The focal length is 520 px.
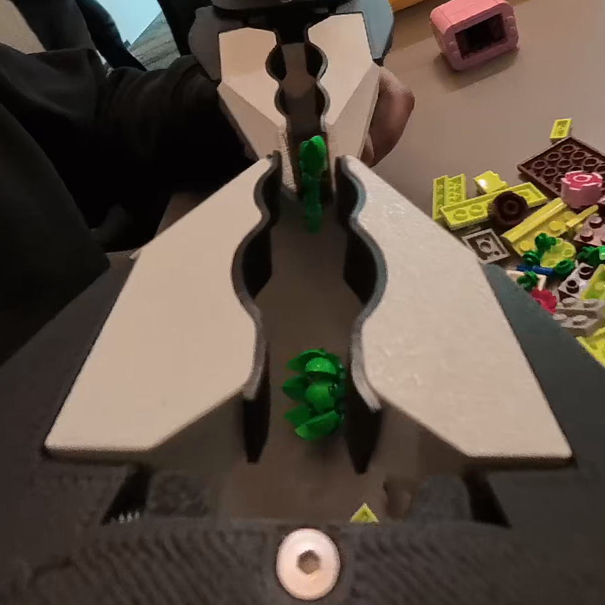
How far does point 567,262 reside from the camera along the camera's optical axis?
20.8 centimetres

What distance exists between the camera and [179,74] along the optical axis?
374 millimetres

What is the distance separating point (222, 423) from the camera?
7.2 cm

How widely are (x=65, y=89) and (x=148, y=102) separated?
6.6cm

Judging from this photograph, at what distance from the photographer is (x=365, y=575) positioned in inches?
2.17

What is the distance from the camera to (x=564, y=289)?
0.662ft

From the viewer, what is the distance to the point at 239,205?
0.108 m

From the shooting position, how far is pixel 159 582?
55 mm

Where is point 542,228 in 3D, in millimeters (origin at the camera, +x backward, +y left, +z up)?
(-226, -107, 35)

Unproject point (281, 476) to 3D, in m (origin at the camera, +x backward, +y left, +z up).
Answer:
(-0.221, 0.008, -0.064)

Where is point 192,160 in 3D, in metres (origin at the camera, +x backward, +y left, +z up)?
(-0.402, 0.088, 0.117)

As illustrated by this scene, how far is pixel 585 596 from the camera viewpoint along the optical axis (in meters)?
0.054

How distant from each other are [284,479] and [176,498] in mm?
162

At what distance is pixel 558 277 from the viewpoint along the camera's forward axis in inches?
8.41
